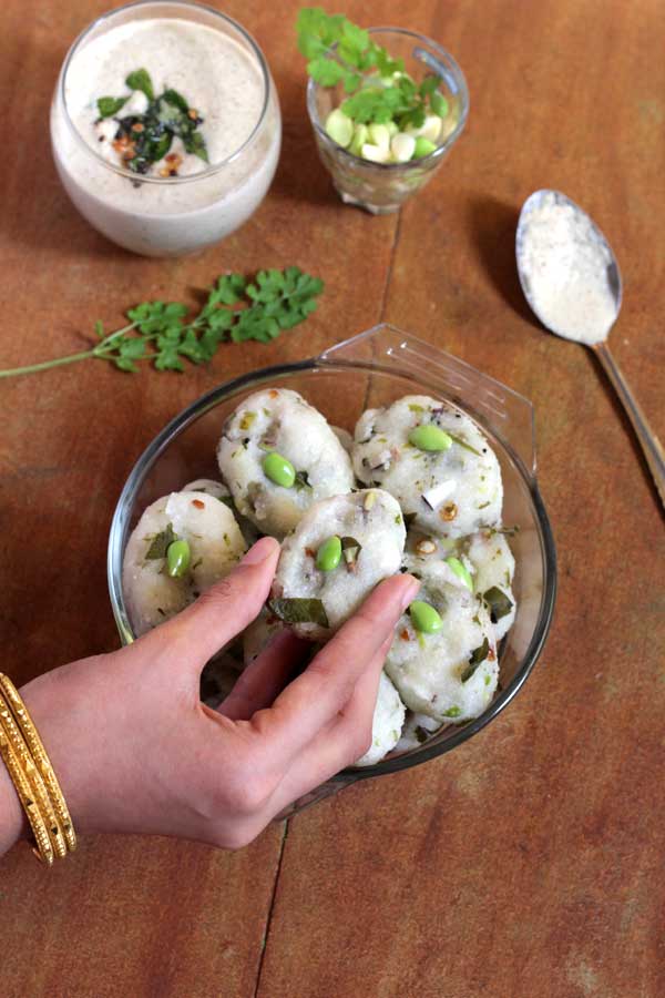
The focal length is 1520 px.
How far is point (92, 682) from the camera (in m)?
0.52
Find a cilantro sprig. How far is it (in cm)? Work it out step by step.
Position in the image: (365, 72)
Opposite edges: (296, 22), (441, 116)
Apparent span = sqrt((441 - 296)**2 + (116 - 22)**2) = 173 px
Physical span ~ 7.7 cm
Distance = focal length * physical span / apparent span = 1520 * 7.7 / 173 = 67.7 cm
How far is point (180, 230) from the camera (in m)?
0.66
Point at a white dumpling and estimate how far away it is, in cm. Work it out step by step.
Position in the image: (448, 651)
Opposite edges: (441, 560), (448, 720)
Apparent span = sqrt((448 - 441)**2 + (720 - 560)**2) = 160 px
Physical span ~ 5.9 cm
Distance = focal length * physical span / apparent span = 1520 * 5.9 / 160 = 56.0 cm
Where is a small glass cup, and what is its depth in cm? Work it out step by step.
Position in the image: (391, 176)
Opposite edges: (349, 203), (436, 43)
Apparent span = sqrt((436 - 349)**2 + (203 - 43)**2) = 182 px
Physical span ~ 8.3 cm
Distance = focal length * physical span / apparent span = 1520 * 8.3 / 182 = 69.3 cm
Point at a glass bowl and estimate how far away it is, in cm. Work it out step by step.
Position in the image: (344, 401)
Opposite edges: (201, 398), (553, 581)
Apparent span = sqrt((553 - 201)**2 + (581 - 398)**2) = 397 px
Physical span ~ 16.6 cm
Distance = focal length * physical span / apparent span = 1520 * 16.6 / 397 = 63.6 cm
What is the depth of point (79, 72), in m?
0.67
